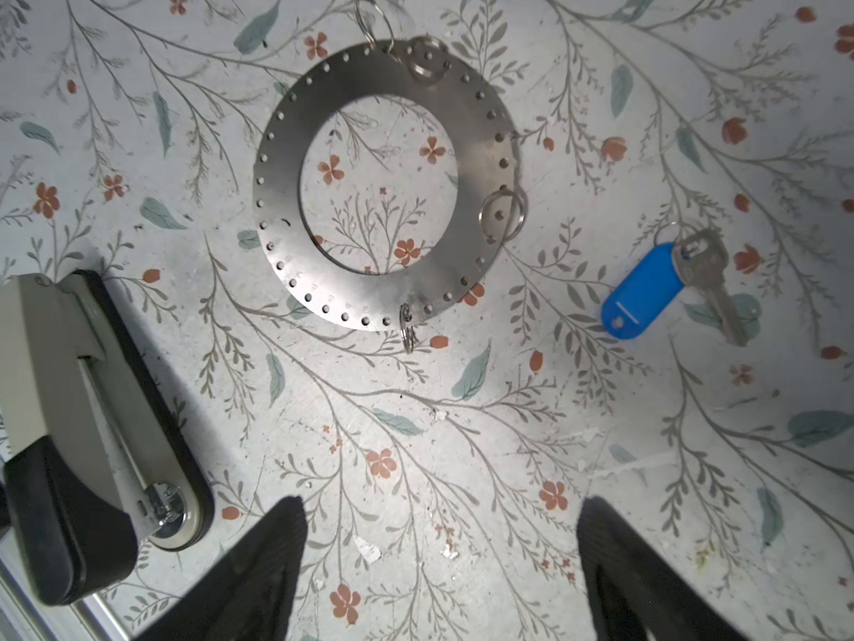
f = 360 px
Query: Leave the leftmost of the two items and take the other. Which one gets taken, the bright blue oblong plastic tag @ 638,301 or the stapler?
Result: the bright blue oblong plastic tag
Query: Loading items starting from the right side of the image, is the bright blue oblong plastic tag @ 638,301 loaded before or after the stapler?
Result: before
